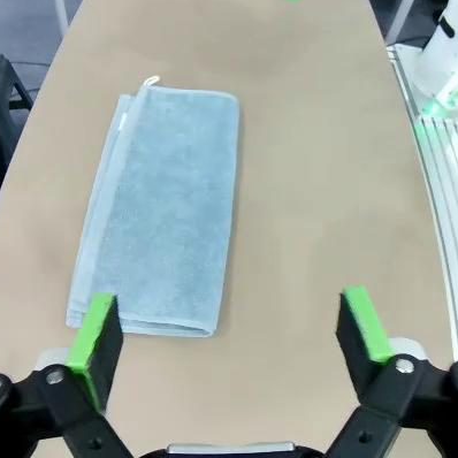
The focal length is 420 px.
**Question:** Compared with panning left, does panning the camera right carry less or more chance of the towel at [154, 244] blocking the middle of the view?
**Answer:** less

**Question:** Moving the towel at [154, 244] away from the photo's centre by pushing: which side is the pusher on, right or left?
**Answer:** right

